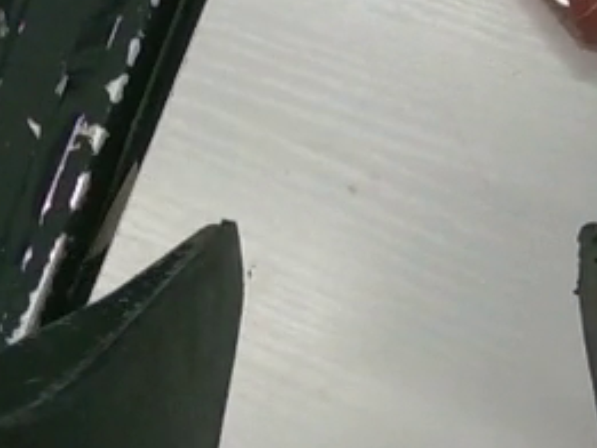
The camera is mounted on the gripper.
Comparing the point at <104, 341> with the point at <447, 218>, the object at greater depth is the point at <447, 218>.
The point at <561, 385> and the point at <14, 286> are one hundred sixty-nine millimetres apart.
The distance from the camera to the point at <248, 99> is two hundred seventy-eight millimetres.
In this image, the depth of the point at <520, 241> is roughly two hundred sixty-two millimetres.
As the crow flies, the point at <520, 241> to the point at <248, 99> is ninety-four millimetres.
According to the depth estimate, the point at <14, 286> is two hundred ninety-one millimetres from the camera.
